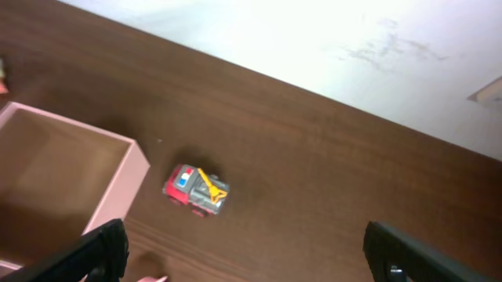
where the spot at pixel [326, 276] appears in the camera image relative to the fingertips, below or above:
below
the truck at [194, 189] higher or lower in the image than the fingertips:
higher
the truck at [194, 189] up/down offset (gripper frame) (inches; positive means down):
6
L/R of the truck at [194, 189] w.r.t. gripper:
left
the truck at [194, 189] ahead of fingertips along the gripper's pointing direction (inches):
10
